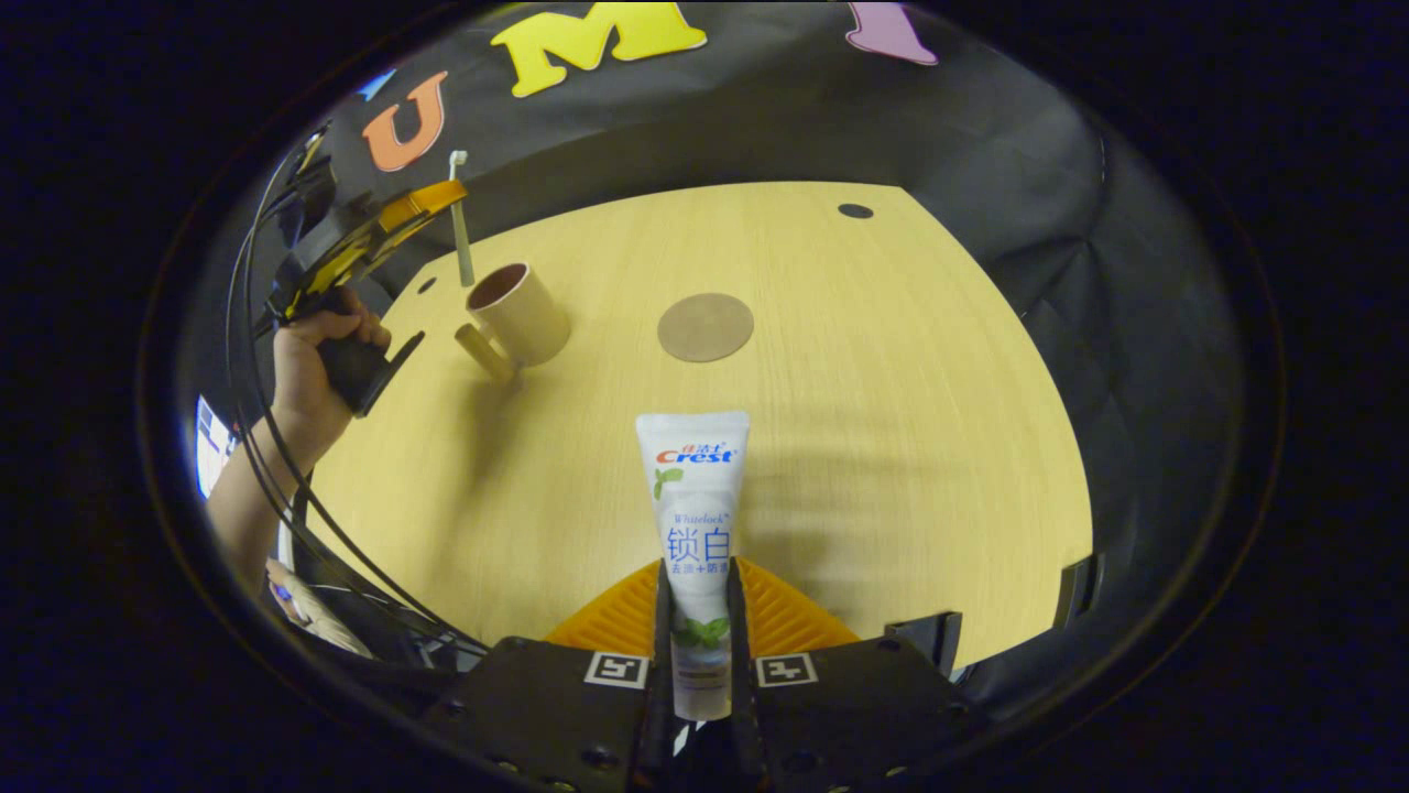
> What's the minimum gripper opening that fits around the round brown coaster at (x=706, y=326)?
95 millimetres
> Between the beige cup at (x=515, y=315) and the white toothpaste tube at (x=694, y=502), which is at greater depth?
the beige cup
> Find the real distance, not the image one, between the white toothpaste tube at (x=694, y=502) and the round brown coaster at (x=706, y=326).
248 millimetres
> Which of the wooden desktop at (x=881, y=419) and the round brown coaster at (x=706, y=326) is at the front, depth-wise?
the wooden desktop
